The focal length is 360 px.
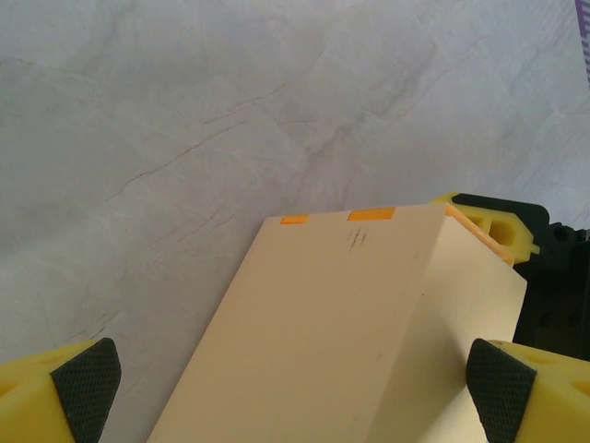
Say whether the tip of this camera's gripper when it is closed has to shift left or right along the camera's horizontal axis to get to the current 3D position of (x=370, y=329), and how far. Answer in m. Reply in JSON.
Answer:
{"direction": "right", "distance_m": 0.022}

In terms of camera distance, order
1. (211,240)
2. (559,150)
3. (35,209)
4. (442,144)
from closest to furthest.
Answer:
(35,209) < (211,240) < (442,144) < (559,150)

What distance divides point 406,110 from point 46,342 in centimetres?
24.0

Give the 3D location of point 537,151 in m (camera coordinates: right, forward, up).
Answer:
(0.255, 0.369, 0.073)

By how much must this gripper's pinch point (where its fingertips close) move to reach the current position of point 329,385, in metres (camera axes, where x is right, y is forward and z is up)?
(0.010, 0.007, -0.010)

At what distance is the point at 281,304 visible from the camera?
0.13m

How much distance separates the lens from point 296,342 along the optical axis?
0.12 meters

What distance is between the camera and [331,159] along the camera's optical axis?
0.21 meters

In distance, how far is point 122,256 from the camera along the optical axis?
0.15 m

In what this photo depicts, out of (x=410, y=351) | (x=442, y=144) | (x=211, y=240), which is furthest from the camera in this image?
(x=442, y=144)

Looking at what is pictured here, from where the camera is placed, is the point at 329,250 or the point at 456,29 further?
the point at 456,29

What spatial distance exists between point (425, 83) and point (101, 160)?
0.23 m

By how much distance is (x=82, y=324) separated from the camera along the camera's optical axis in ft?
0.46

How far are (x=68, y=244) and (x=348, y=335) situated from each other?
4.28 inches

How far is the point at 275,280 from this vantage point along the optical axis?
14.6 centimetres

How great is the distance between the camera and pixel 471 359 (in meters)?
0.09

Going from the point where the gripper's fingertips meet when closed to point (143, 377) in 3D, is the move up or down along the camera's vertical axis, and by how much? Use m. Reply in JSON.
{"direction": "down", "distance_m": 0.030}

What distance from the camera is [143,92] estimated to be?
15.2 centimetres

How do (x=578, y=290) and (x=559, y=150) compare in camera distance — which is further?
(x=559, y=150)

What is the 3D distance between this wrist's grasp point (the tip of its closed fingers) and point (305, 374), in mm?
18

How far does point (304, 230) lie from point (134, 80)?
9.5 cm

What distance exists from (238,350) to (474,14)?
1.083 feet

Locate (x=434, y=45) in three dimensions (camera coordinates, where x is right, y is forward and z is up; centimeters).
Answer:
(10.9, 27.0, 13.3)

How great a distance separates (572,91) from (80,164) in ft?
1.72

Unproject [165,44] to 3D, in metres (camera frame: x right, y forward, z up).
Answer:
(-0.055, 0.158, 0.078)

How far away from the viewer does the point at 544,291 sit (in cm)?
15.8

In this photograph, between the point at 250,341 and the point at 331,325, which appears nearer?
the point at 331,325
